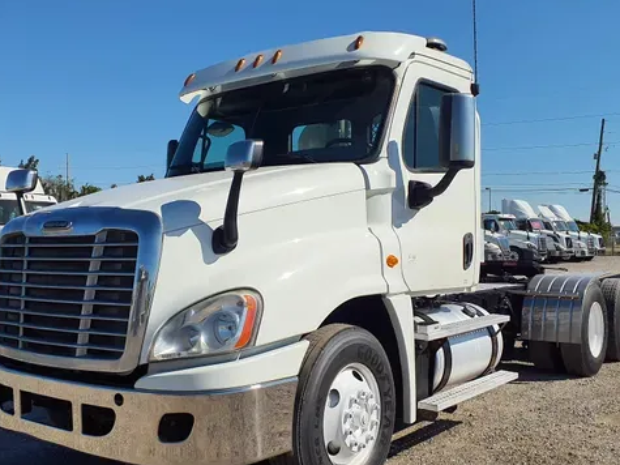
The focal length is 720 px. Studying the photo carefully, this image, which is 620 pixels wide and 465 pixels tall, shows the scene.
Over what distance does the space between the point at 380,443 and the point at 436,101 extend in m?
2.48

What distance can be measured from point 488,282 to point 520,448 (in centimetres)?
291

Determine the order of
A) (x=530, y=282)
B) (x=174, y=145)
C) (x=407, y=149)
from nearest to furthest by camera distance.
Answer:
1. (x=407, y=149)
2. (x=174, y=145)
3. (x=530, y=282)

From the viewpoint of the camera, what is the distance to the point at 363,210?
176 inches

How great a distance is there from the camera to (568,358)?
750cm

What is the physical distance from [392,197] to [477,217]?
1296mm

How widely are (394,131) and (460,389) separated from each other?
1.91 m

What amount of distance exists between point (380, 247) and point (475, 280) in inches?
62.8

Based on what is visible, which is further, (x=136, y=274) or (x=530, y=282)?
(x=530, y=282)

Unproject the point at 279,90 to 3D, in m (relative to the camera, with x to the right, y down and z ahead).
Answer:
(-0.22, -1.01, 5.13)

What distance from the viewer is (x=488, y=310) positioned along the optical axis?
7070 mm

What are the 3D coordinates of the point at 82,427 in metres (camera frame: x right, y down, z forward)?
(-1.15, 0.98, 3.57)

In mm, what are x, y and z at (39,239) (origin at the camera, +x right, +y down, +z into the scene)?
(-1492, 39, 3901)

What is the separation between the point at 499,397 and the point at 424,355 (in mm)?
2147

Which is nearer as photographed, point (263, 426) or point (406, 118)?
point (263, 426)

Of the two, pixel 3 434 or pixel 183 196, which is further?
pixel 3 434

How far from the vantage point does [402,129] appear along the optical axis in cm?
480

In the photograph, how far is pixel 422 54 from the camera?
201 inches

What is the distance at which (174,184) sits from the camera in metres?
4.39

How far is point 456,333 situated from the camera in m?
5.14

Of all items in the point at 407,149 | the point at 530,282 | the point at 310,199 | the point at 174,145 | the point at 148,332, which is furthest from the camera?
the point at 530,282

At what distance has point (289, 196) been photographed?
4.01 meters

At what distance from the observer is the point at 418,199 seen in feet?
15.8
